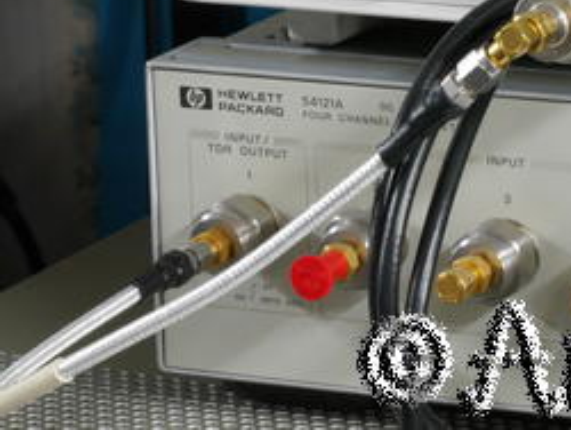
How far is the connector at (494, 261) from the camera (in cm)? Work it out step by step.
Opposite edges: (439, 299), (532, 233)
Real size ≈ 3.0 cm
Apparent size = √((532 - 439)² + (299 - 233)²) = 114 px
Focal length ≈ 4420 px
Distance = focal length · real size / apparent size = 4420 · 3.0 / 114 = 116.3 cm
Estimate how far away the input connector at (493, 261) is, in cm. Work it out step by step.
Opposite edges: (439, 299), (533, 233)
Real size ≈ 3.0 cm
Apparent size = √((533 - 439)² + (299 - 233)²) = 115 px
Distance = focal length · real size / apparent size = 4420 · 3.0 / 115 = 115.3 cm
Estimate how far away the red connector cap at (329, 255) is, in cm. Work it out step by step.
Opposite edges: (368, 218), (294, 294)
Real size ≈ 2.8 cm
Apparent size = √((368 - 294)² + (294 - 218)²) = 106 px
Distance = focal length · real size / apparent size = 4420 · 2.8 / 106 = 116.8 cm
